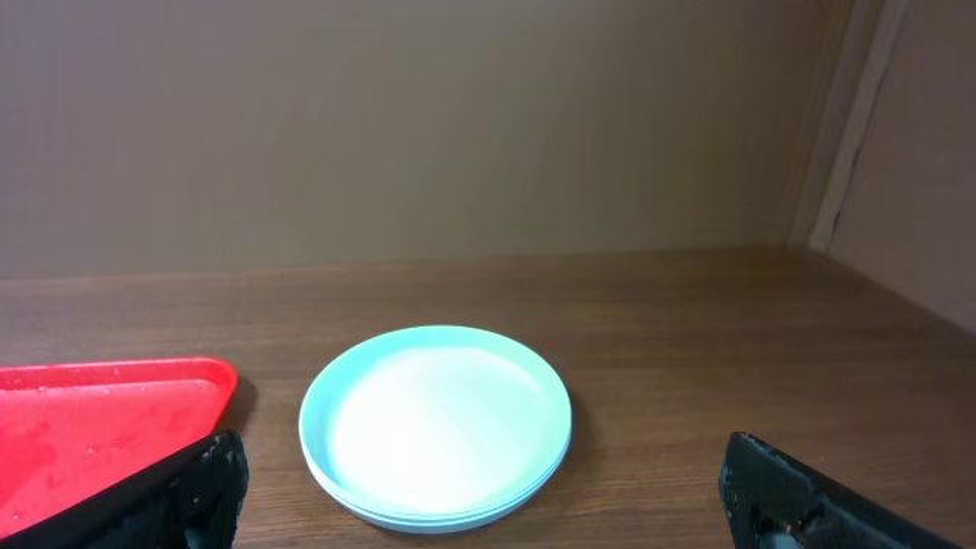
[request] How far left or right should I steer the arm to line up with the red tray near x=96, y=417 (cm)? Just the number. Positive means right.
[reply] -28.8
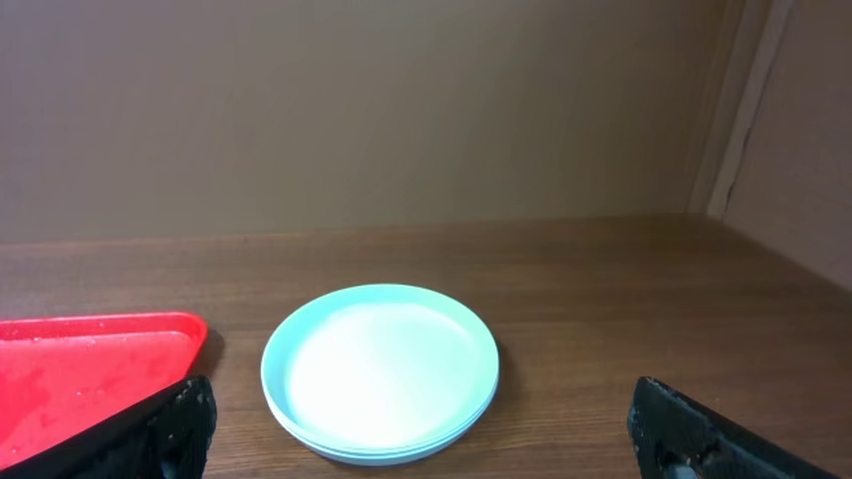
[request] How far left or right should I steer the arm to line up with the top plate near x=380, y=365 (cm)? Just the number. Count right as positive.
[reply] -3.6
